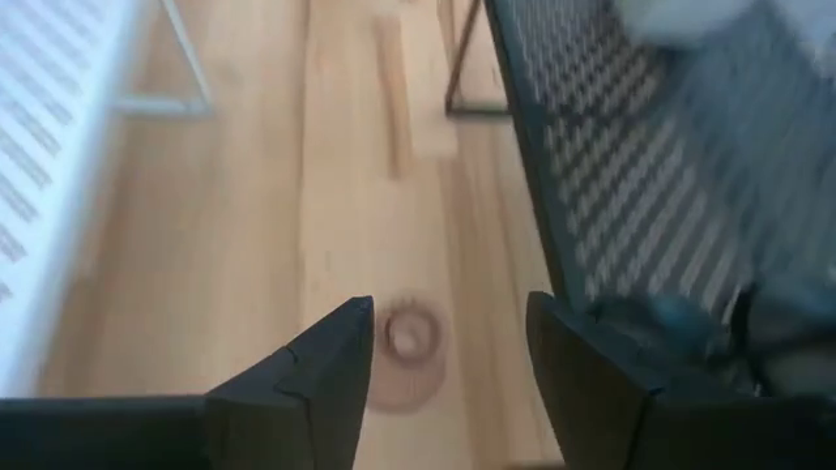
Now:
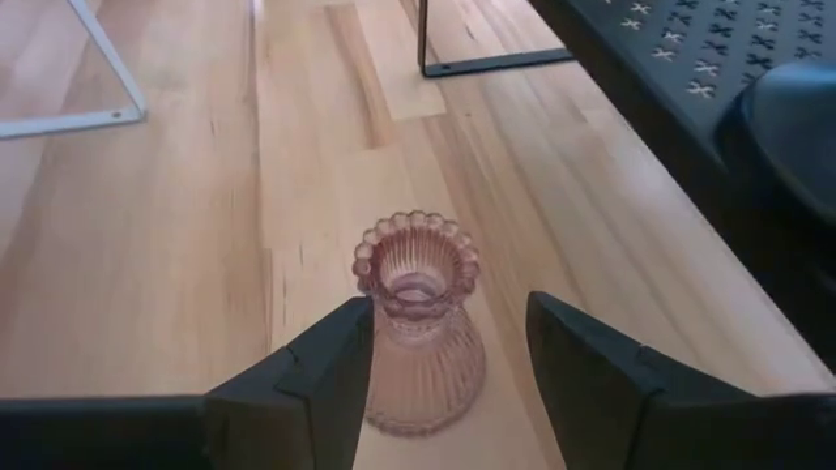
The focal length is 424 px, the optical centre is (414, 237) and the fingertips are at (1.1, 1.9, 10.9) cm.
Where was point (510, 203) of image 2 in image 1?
[489, 249]
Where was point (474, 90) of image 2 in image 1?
[485, 139]
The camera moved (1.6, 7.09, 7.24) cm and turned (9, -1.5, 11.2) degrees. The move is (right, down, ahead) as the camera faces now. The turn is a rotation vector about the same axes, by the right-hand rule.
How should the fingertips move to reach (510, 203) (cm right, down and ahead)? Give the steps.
Same point in image 1: (489, 249)
Lens distortion: small
Corrected for the turn = (489, 249) rotated by (-9, 1.5, -11.2) degrees = (509, 300)
Disparity in y = 300 - 203 = 97 px
Pixels from centre = 300 - 237 = 63 px
Depth = (focal length · move down - pixels from centre · move ahead) / disparity = (424 · 7.09 - 63 · 7.24) / 97 = (3006.16 - 456.12) / 97 = 2550.04 / 97 = 26.3 cm
Right of the camera = (x - centre x) · depth / focal length = (510 - 414) · 26.3 / 424 = 6.0 cm
Down from the camera = (y - centre y) · depth / focal length = (203 - 237) · 26.3 / 424 = -2.1 cm
From the fingertips = (right, down, depth) - fingertips = (6.0, -2.1, 26.3) - (1.1, 1.9, 10.9) = (4.9, -4.0, 15.4) cm
Between the fingers? no
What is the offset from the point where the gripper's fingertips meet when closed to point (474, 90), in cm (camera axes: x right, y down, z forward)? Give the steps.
Same point in image 1: (485, 139)
Lens distortion: small
Corrected for the turn = (485, 139) rotated by (-9, 1.5, -11.2) degrees = (481, 194)
Disparity in y = 194 - 90 = 104 px
Pixels from centre = 194 - 237 = -43 px
Depth = (focal length · move down - pixels from centre · move ahead) / disparity = (424 · 7.09 - (-43) · 7.24) / 104 = (3006.16 - (-311.32)) / 104 = 3317.48 / 104 = 31.9 cm
Right of the camera = (x - centre x) · depth / focal length = (474 - 414) · 31.9 / 424 = 4.5 cm
Down from the camera = (y - centre y) · depth / focal length = (90 - 237) · 31.9 / 424 = -11.1 cm
From the fingertips = (right, down, depth) - fingertips = (4.5, -11.1, 31.9) - (1.1, 1.9, 10.9) = (3.4, -13.0, 21.0) cm
Between the fingers? no
